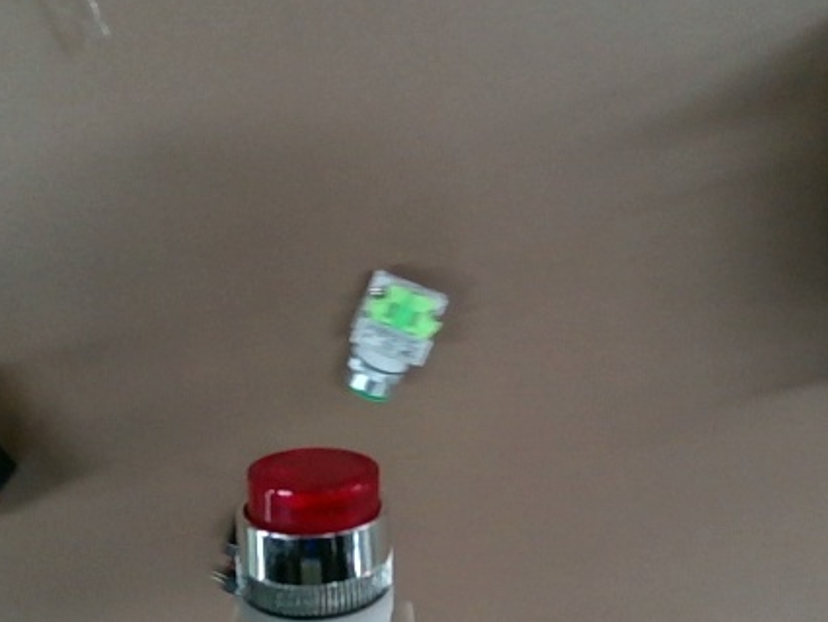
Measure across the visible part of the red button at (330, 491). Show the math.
Real span ≈ 2.3 cm
Edge pixels: (250, 491), (378, 491)
Apparent span = 378 − 250 = 128 px
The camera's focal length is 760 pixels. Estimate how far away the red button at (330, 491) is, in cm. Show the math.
Distance from the camera = focal length × real span / apparent span = 760 × 2.3 / 128 = 13.7 cm
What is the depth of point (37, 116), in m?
0.35
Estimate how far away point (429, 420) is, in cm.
42.4
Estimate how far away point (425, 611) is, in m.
0.49
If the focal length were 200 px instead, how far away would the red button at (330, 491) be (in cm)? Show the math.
Distance from the camera = focal length × real span / apparent span = 200 × 2.3 / 128 = 3.6 cm
